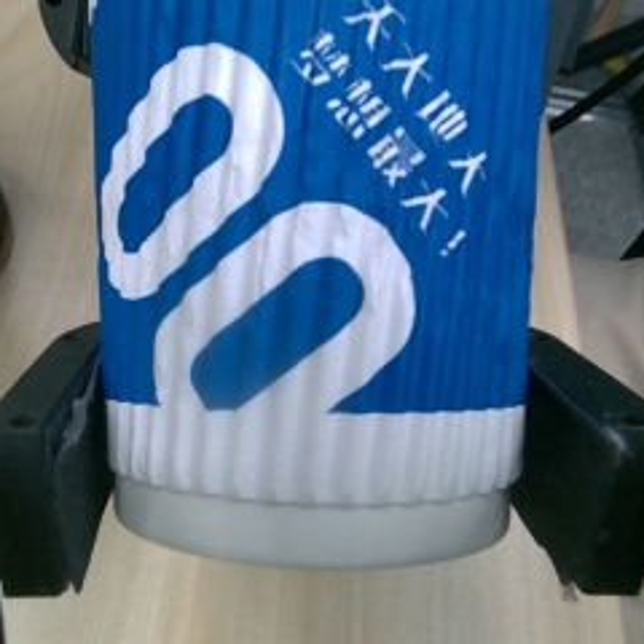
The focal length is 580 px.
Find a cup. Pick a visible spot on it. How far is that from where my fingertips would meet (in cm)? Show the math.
Where the fingertips would meet: pixel (294, 360), depth ~ 11.4 cm
Cup: pixel (317, 127), depth ~ 5.9 cm
Forward = object depth - fingertip depth = 5.9 - 11.4 = -5.5 cm
Right of the fingertips ~ -0.2 cm
Down from the fingertips ~ -2.7 cm
Straight-line distance = sqrt(forward**2 + right**2 + down**2) = sqrt((-5.5)**2 + (-0.2)**2 + (-2.7)**2) = 6.1 cm
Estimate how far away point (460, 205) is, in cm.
6.3
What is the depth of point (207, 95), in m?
0.061
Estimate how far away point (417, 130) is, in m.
0.060
